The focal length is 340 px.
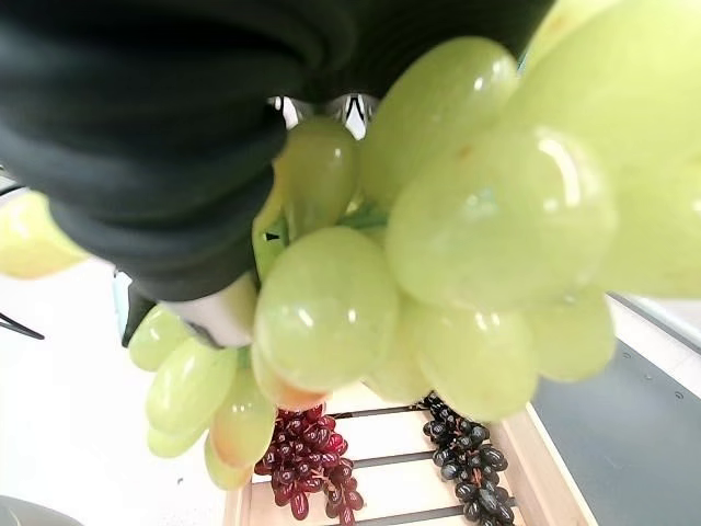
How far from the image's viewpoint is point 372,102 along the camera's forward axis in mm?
86

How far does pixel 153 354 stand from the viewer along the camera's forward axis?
0.361 ft

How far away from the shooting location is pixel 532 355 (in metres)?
0.074

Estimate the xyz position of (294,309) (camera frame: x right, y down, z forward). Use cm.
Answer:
(-0.8, 0.6, 6.8)

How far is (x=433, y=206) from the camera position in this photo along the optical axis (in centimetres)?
6.1

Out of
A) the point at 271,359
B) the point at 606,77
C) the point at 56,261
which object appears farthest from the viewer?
the point at 56,261

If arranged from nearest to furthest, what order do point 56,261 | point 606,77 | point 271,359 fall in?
1. point 606,77
2. point 271,359
3. point 56,261

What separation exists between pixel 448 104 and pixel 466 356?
0.049 meters

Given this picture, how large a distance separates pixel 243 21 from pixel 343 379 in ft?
0.201

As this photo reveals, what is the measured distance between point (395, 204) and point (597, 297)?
4.6 cm

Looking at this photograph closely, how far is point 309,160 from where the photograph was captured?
85 millimetres

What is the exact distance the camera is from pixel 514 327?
0.069m

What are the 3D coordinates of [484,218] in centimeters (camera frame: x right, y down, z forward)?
(2.4, -1.0, 5.5)

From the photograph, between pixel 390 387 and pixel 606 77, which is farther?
pixel 390 387

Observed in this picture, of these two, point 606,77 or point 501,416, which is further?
point 501,416

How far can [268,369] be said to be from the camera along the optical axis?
0.084 meters

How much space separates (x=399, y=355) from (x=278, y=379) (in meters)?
0.030

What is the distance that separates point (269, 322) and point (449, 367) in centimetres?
3.9

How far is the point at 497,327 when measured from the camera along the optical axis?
68mm

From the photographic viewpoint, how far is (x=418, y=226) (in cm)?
6.3

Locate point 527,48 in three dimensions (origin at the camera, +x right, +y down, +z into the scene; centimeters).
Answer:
(3.6, -4.4, 6.5)

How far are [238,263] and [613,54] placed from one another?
0.070 meters
